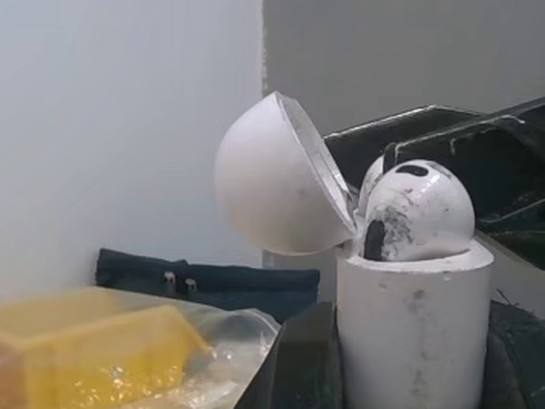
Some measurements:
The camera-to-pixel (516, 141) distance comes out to 8.7cm.
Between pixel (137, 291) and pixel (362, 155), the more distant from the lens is pixel (137, 291).
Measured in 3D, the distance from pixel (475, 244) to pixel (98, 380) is 46.2cm.
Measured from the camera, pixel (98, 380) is 48.5cm away.
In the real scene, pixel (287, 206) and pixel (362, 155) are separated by 2.3cm, point to point.
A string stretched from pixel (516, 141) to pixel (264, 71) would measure 88.1cm.
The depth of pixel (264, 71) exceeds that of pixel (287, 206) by 87.1cm.
